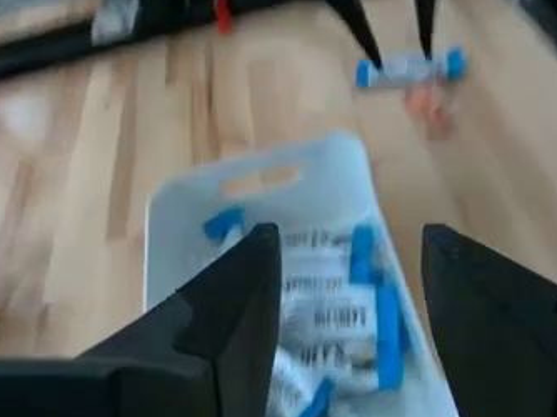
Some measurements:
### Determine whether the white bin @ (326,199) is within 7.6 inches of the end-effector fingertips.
no

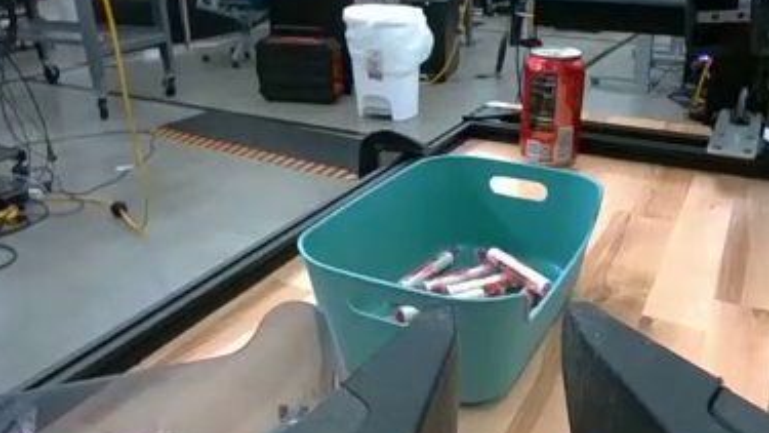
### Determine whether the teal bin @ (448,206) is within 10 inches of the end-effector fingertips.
no

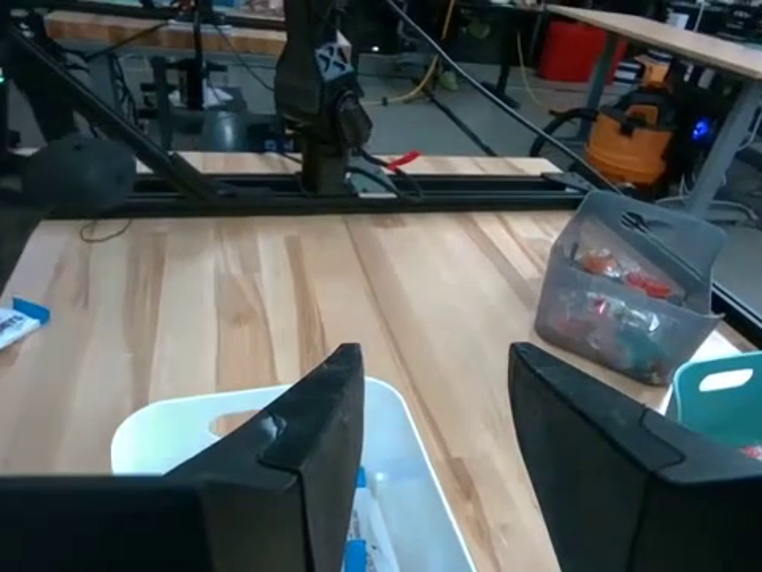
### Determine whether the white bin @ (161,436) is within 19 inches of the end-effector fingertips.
yes

